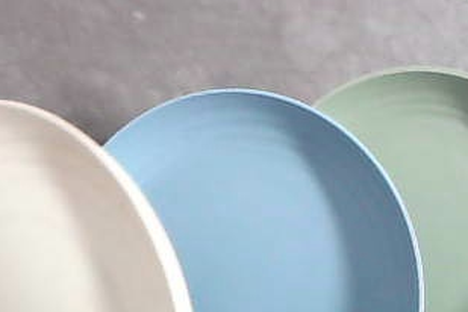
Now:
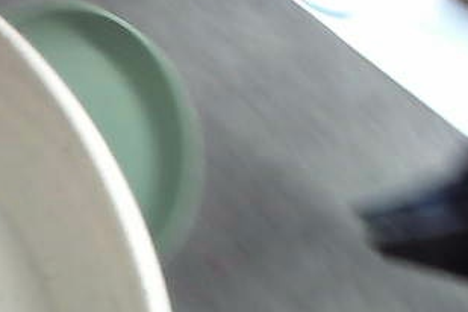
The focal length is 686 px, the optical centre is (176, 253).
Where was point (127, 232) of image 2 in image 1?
moved
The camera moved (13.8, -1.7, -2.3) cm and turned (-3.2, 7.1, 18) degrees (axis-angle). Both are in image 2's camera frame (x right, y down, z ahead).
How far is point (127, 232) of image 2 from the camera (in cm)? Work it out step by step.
In image 1: it moved, so can't triangulate
Depth ≈ 10.8 cm
